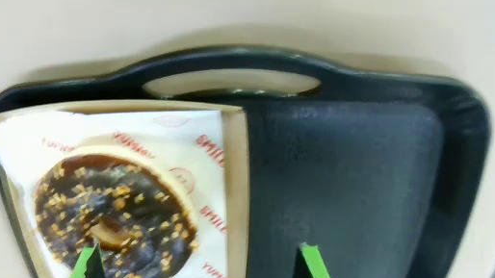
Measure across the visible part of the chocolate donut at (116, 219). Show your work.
Real size ≈ 9.0 cm
Edge pixels: (37, 187), (190, 253)
Size in pixels = √((190 - 37)² + (253 - 187)²) = 167 px
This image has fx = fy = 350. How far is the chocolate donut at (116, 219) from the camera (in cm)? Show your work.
Depth = focal length · real size / size in pixels = 350 · 9.0 / 167 = 18.9 cm
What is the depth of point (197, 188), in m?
0.17
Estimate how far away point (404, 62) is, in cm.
15.7
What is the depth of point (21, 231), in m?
0.20
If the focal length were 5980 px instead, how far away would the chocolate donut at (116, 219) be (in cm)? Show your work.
Depth = focal length · real size / size in pixels = 5980 · 9.0 / 167 = 322.3 cm
